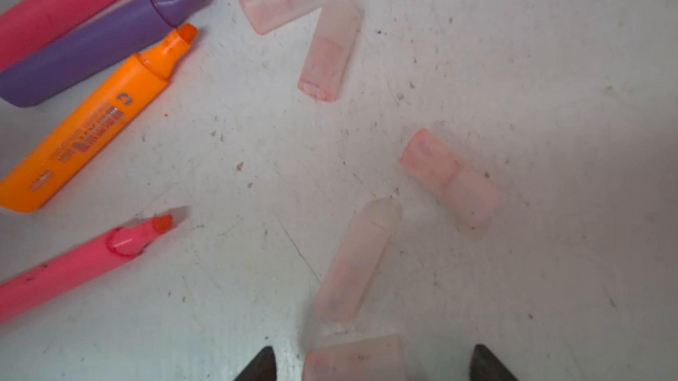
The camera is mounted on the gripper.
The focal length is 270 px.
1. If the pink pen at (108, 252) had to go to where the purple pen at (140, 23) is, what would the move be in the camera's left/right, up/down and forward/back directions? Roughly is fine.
0 cm right, 10 cm up, 1 cm forward
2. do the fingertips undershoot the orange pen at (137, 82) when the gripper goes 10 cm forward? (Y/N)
N
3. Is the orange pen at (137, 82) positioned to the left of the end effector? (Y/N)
Y
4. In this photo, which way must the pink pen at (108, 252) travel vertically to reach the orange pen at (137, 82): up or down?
up
